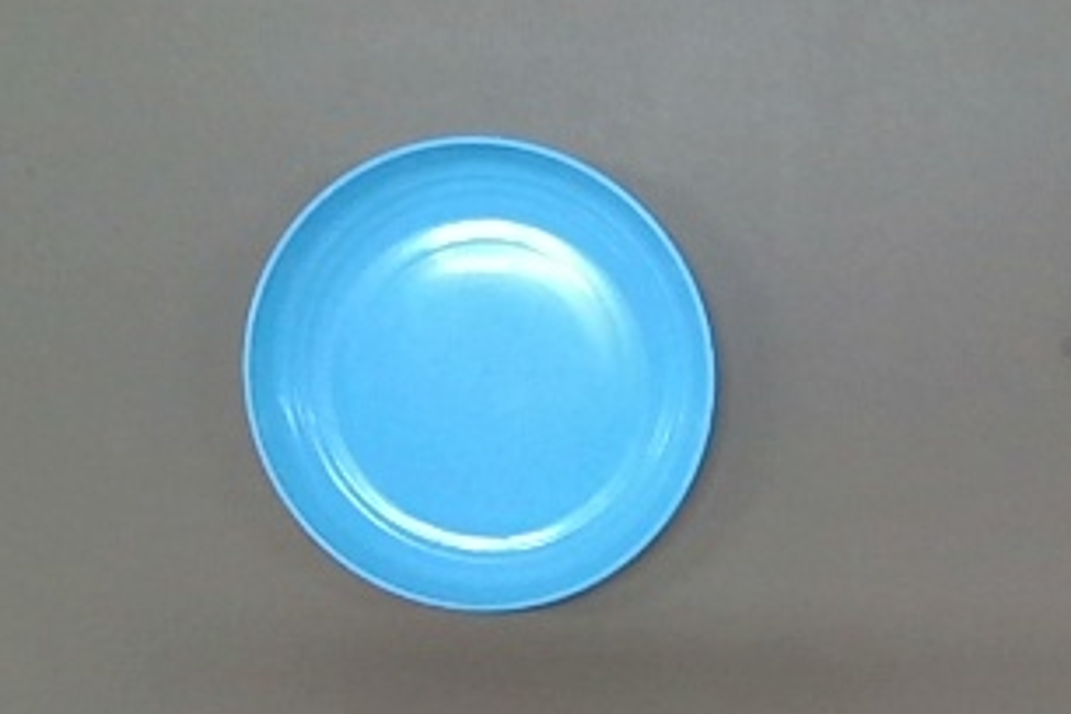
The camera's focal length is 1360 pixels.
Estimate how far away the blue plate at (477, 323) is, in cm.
57.1
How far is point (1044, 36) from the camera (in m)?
0.56
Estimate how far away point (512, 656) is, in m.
0.62
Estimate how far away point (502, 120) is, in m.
0.57
